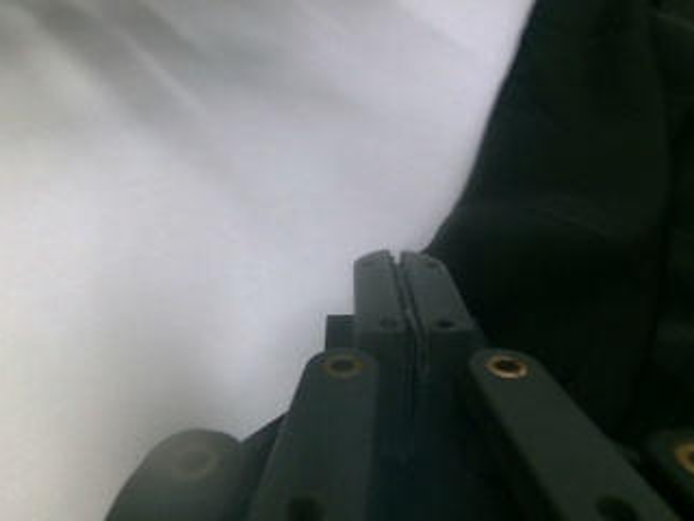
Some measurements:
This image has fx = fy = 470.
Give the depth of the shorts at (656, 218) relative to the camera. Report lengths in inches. Close to 5.7 in.
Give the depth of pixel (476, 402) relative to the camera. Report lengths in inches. Close to 2.7 in.
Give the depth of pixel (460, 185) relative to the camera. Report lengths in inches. Close to 6.4 in.
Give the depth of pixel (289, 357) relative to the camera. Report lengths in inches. Close to 5.3 in.
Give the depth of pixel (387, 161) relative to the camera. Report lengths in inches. Close to 6.6 in.
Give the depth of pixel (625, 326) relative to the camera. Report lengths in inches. Close to 4.8 in.
